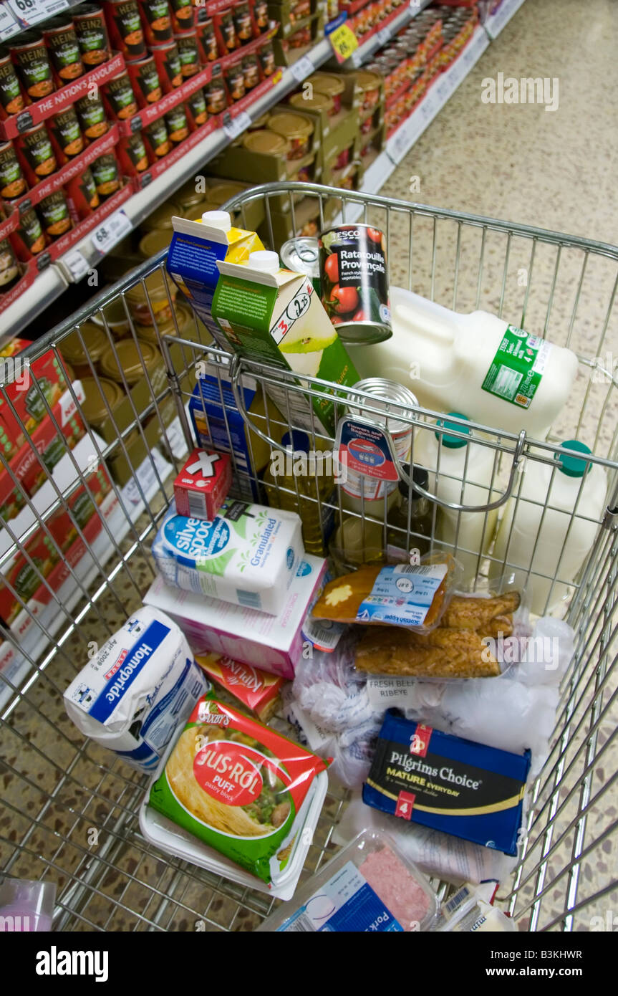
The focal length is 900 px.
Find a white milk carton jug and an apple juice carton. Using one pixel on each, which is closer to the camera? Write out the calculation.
White milk carton jug: at (472, 365), depth ≈ 88.2 cm
Apple juice carton: at (283, 332), depth ≈ 76.3 cm
Comparison: 76.3 < 88.2
Closer: apple juice carton
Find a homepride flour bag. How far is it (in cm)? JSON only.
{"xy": [137, 689], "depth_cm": 85.6}
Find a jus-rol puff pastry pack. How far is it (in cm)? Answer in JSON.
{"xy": [238, 788], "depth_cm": 87.3}
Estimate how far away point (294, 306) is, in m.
0.76
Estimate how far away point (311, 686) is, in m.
0.97
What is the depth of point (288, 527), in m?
0.93
